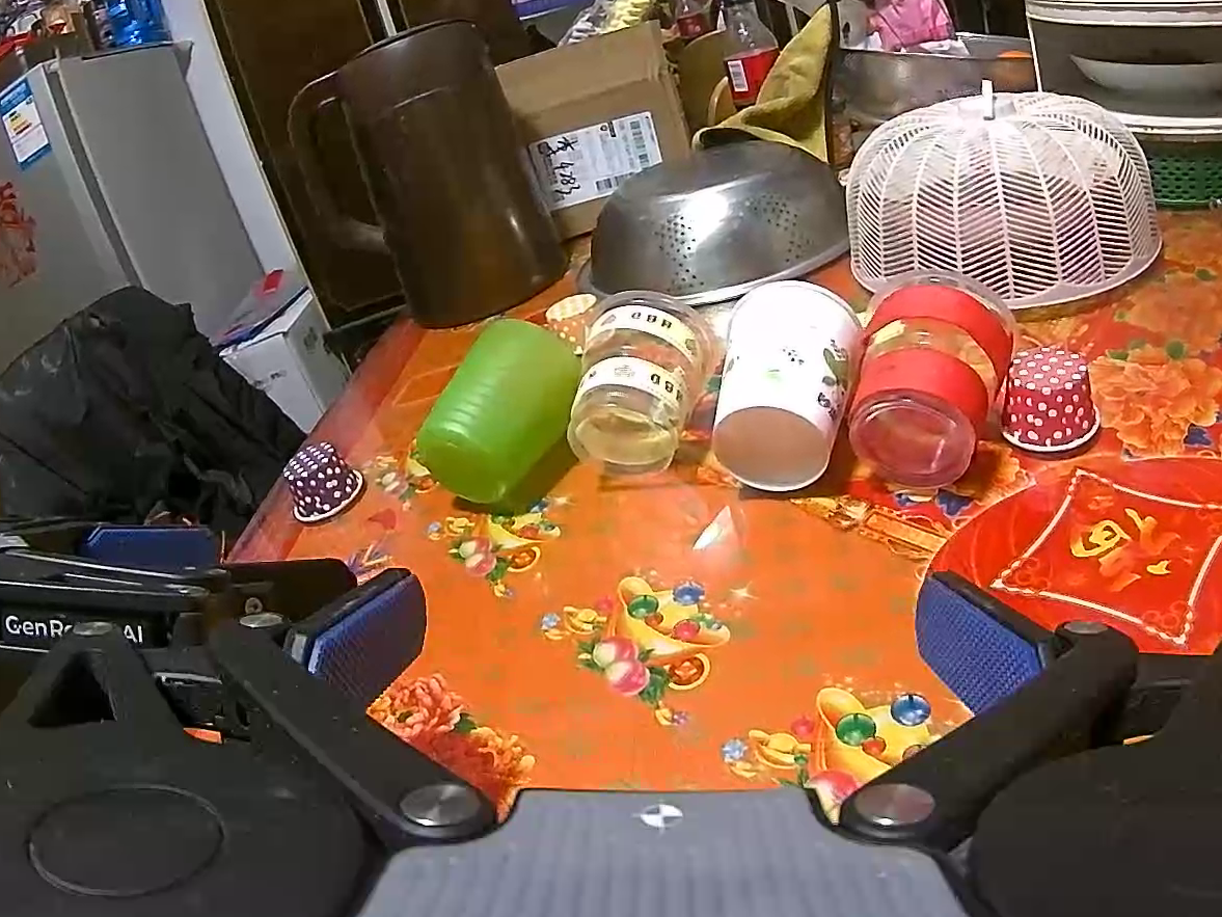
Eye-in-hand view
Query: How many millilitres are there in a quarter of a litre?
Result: 250 millilitres
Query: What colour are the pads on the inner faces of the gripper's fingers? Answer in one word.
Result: Blue
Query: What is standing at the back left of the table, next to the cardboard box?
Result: It is a large dark brown pitcher with a handle.
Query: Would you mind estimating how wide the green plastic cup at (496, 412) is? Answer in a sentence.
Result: The true width of the green plastic cup at (496, 412) is 2.4 inches.
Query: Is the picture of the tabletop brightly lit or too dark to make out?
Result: Brightly lit
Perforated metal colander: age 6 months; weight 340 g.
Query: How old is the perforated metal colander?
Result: The colander is 6 months old.
